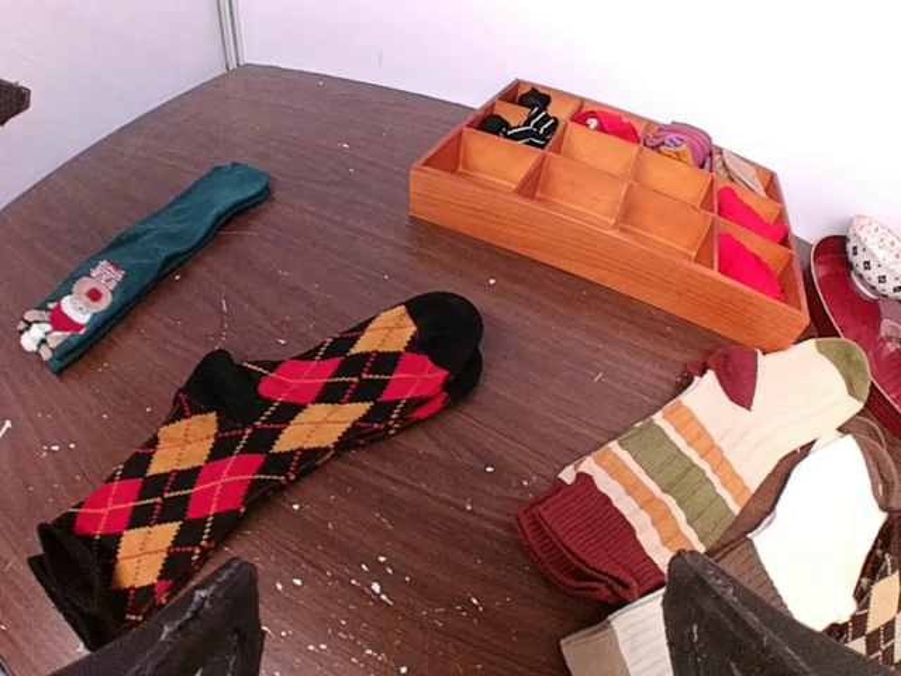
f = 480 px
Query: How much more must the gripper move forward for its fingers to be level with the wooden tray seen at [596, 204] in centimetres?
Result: around 36.6 centimeters
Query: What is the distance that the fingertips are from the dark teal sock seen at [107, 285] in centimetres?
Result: around 36.8 centimeters
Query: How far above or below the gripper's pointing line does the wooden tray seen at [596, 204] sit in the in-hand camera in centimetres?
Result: 3.2 centimeters up
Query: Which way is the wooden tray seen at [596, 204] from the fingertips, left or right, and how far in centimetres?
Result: 12.6 centimeters to the right
